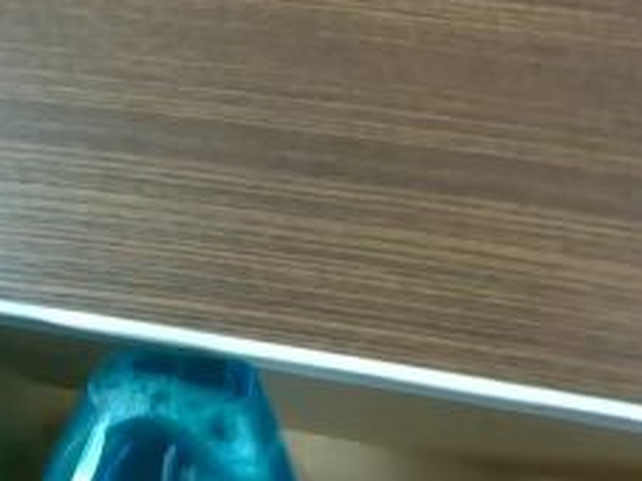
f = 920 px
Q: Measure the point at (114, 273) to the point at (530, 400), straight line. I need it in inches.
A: ~5.6 inches
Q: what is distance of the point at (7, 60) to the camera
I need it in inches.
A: I'd estimate 11.0 inches.
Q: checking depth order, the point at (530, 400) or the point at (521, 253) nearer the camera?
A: The nearer one is the point at (530, 400).
